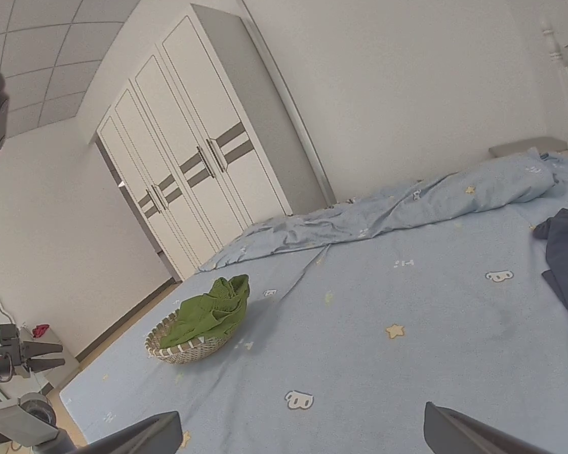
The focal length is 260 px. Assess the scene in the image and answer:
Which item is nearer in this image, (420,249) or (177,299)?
(420,249)

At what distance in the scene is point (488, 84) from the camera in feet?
4.08

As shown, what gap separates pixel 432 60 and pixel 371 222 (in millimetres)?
1273

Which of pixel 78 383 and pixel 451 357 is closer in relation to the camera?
pixel 451 357

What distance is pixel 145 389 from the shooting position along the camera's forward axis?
21.57 inches

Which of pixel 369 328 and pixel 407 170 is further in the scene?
pixel 407 170

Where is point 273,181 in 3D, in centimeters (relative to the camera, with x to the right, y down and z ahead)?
(-6.4, -28.0, 164.5)

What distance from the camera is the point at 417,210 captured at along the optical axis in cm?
78.8

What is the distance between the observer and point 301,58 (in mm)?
1742

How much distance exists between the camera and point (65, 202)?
314.2cm

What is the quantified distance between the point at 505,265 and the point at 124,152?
272.2 centimetres

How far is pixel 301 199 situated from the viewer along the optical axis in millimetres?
1779

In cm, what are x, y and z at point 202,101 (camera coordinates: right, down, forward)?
(-52.3, -82.5, 164.1)

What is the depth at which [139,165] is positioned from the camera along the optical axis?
218.4 cm

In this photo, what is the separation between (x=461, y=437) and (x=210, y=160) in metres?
1.92

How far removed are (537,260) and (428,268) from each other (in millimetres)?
232

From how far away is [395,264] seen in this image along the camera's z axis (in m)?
0.61

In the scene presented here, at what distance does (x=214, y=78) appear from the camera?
1.54 metres

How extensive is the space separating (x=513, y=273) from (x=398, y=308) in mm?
236

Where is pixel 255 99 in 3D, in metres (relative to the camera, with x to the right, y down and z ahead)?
(-0.185, -0.826, 1.660)

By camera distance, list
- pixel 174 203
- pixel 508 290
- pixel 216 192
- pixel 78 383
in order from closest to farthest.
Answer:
pixel 508 290
pixel 78 383
pixel 216 192
pixel 174 203

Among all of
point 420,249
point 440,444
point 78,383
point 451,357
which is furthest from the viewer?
point 78,383

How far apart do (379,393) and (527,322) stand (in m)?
0.25
